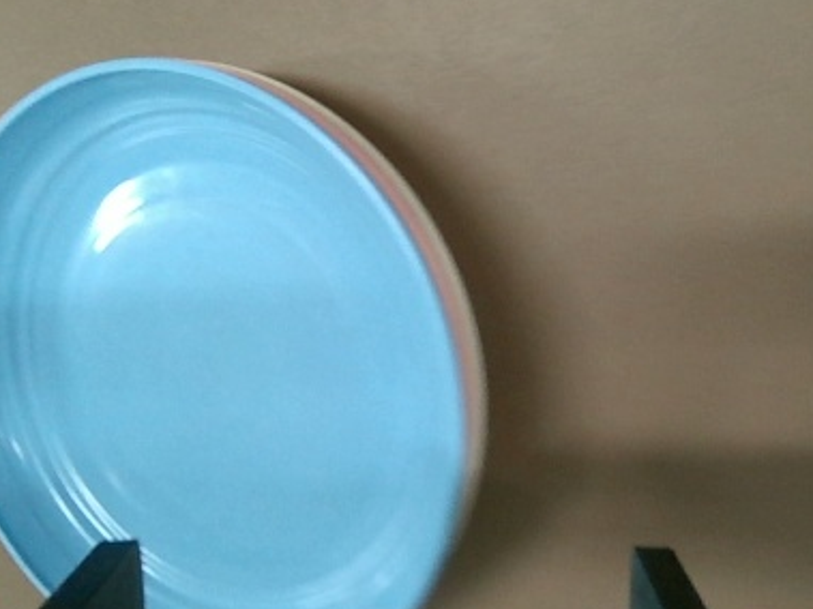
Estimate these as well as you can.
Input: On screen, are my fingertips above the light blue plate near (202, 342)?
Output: No.
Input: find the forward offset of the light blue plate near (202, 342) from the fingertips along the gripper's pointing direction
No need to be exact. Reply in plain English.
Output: 12 cm more.
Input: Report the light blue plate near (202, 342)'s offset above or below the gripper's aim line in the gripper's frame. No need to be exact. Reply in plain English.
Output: Looks like 2 cm up.
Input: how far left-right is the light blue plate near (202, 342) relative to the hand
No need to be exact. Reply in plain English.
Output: Roughly 7 cm left.
